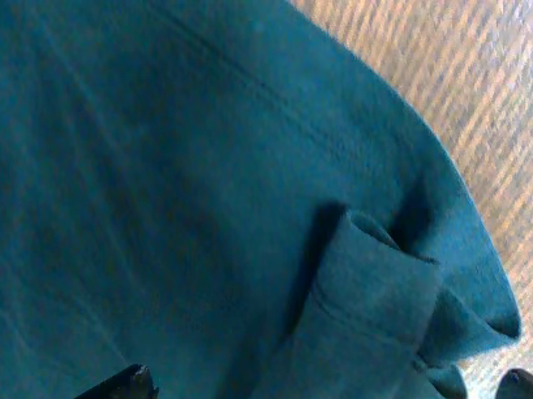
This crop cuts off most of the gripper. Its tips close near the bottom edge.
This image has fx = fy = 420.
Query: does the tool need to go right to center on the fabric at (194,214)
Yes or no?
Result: no
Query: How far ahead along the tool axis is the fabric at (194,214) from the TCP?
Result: approximately 2.4 in
